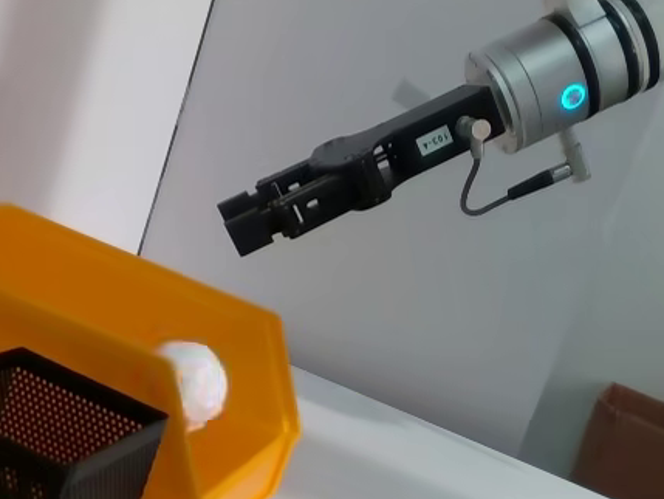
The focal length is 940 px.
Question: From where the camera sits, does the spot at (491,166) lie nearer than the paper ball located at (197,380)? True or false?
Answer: false

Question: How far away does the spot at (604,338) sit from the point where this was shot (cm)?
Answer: 264.4 centimetres

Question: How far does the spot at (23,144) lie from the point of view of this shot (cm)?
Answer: 67.7 centimetres

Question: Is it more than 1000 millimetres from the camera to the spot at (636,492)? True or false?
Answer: true

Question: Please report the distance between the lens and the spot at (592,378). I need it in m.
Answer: 2.665 metres

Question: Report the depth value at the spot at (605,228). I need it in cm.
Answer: 81.1 centimetres

